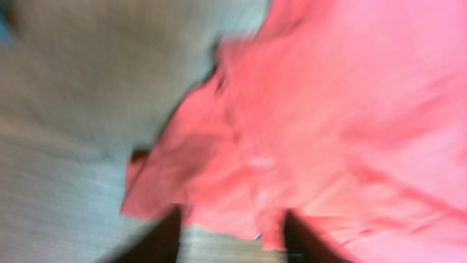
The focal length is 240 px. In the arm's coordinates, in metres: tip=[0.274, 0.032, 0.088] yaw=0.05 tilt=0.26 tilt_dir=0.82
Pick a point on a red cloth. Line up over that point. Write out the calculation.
Red cloth: pixel (350, 109)
Spot straight below the gripper: (209, 141)
Gap right in the image ≈ 0.124 m
Gap up in the image ≈ 0.023 m
Image right, in the arm's axes = (cos(yaw), sin(yaw)) = (cos(0.05), sin(0.05)) = (0.999, 0.050)
Image up, in the arm's axes = (-sin(yaw), cos(yaw)) = (-0.050, 0.999)
Move = gap right · image right + gap up · image up = 0.124 · (0.999, 0.050) + 0.023 · (-0.050, 0.999) = (0.123, 0.029) m
Target = tip + move = (0.274, 0.032) + (0.123, 0.029) = (0.397, 0.061) m
Length of the move = √(0.123² + 0.029²) = 0.126 m
Already lined up (within 0.02 m)? 0.126 ≥ 0.02, so no
